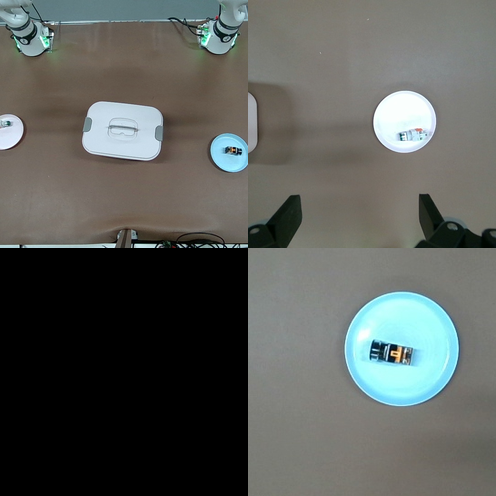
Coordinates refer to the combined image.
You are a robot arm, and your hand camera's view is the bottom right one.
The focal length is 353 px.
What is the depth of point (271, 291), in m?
0.589
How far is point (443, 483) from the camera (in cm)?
61.4
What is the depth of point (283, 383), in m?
0.603
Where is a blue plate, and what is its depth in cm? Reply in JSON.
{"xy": [433, 371], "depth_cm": 59.0}
